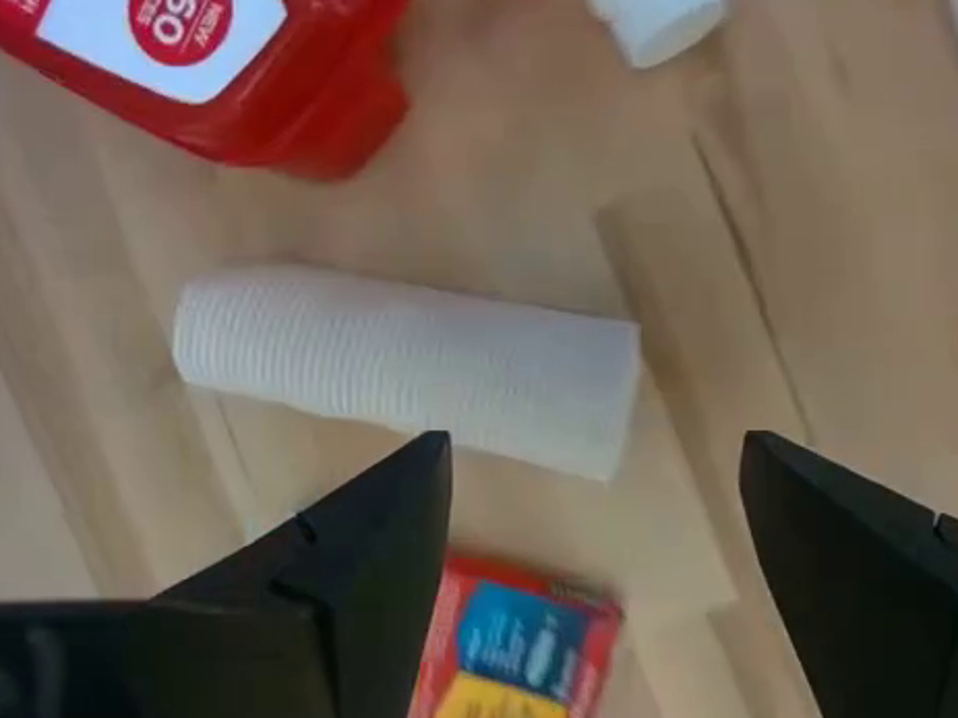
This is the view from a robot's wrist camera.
Side of the small white plastic cylinder at (661, 15) with respect to the end effector: left or right? right
In the gripper's camera frame: up or down to point at the box at (522, 634)? down
up or down in the picture so the gripper points at the small white plastic cylinder at (661, 15) up
I need the approach-axis distance from the fingertips to the box at (522, 634). I need it in meters. Number only. 0.075
How much more forward travel do the fingers need to be level with the small white plastic cylinder at (661, 15), in meters? Number only. 0.144
how much to nudge the hand left or right for the box at (522, 634)
I need it in meters. left: 0.020
